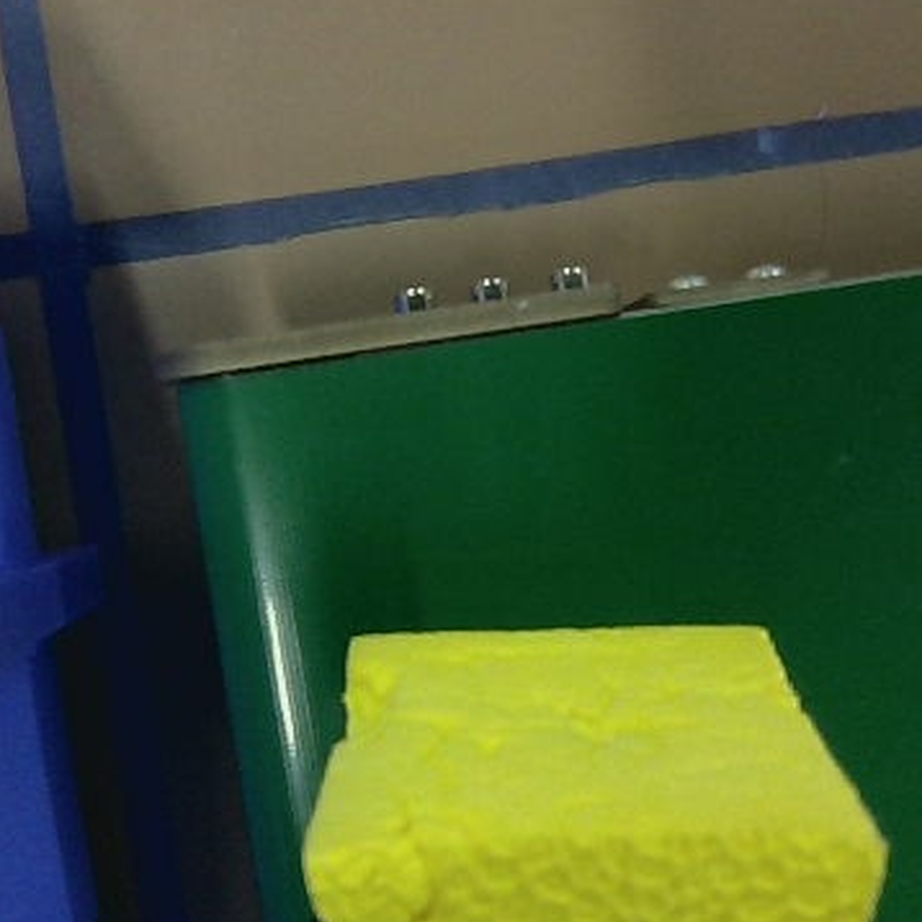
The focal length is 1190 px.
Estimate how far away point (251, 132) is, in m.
0.267
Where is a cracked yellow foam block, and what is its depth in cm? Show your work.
Location: (591, 853)
Opposite edges: (305, 852), (884, 852)
Apparent span = 884 - 305 = 579 px
Real span ~ 5.8 cm
Depth = focal length * real span / apparent span = 1190 * 5.8 / 579 = 11.9 cm
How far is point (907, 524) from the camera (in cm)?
21.2
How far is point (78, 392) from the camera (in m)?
0.267
